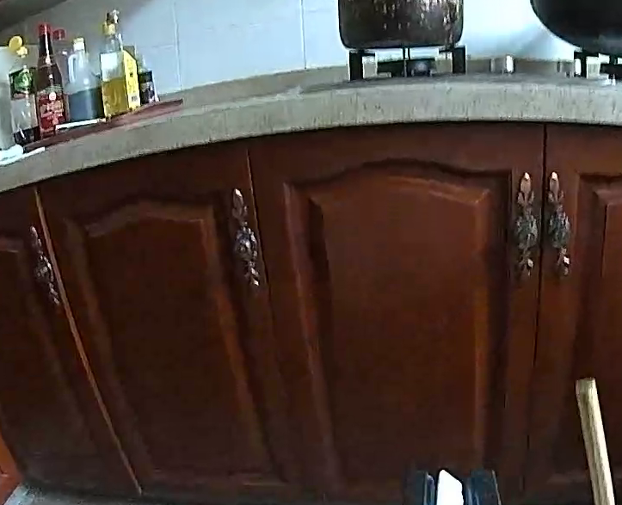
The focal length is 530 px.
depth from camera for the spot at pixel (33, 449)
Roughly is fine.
43 in.
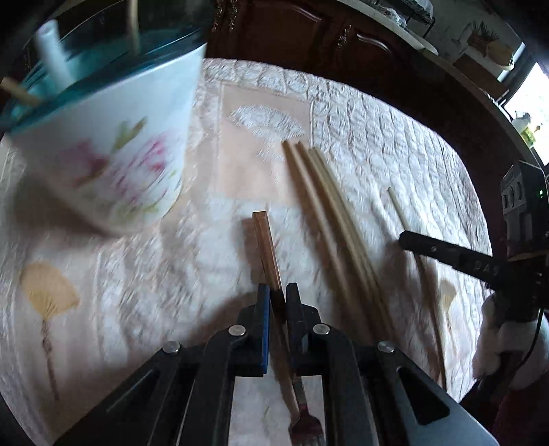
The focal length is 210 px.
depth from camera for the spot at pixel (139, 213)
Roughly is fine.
4 in.
